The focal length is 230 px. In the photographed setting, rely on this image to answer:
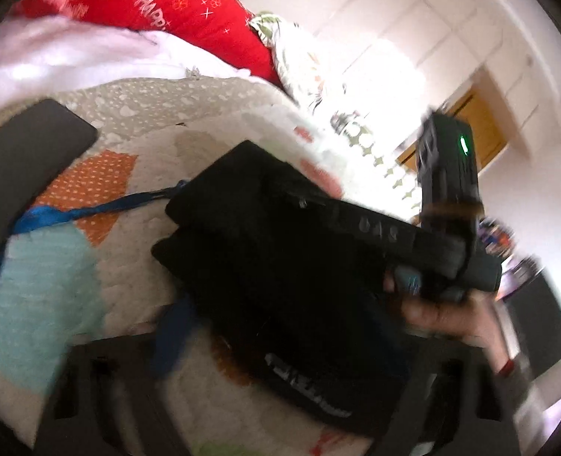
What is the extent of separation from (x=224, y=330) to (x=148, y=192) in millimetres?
94

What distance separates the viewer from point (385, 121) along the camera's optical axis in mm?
1808

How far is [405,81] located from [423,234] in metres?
2.232

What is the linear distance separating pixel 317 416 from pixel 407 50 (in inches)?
94.02

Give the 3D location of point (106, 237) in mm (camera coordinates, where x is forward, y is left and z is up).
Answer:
(92, 89, -5)

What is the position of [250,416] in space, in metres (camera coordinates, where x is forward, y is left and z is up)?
(0.084, 0.015, -0.093)

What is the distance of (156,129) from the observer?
169 millimetres

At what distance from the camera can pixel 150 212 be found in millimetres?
121

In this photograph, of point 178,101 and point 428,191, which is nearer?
point 428,191

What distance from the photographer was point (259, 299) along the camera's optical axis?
118 millimetres

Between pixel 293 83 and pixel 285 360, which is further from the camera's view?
pixel 293 83

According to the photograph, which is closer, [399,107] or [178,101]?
[178,101]

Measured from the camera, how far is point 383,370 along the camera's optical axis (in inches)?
4.76

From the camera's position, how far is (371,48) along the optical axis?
4.718 feet

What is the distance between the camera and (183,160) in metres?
0.170

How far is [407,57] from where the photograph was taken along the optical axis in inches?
54.64

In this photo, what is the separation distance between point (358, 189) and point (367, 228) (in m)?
0.360
